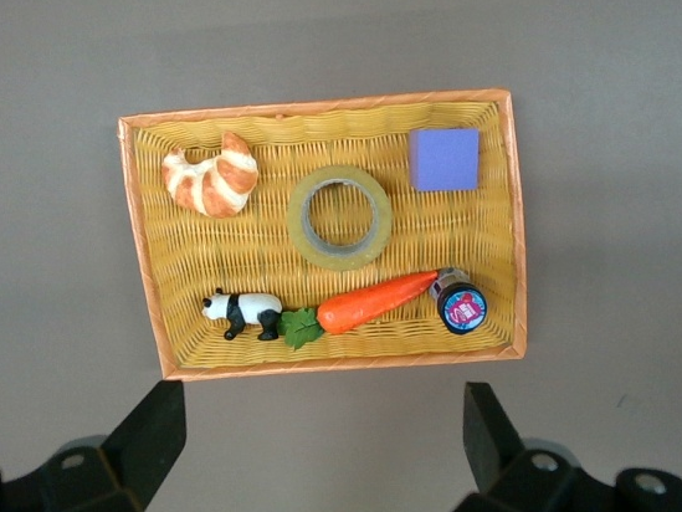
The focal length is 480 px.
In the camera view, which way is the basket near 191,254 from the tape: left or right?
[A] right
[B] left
[B] left
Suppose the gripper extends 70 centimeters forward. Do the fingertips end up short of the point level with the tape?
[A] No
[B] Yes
[A] No
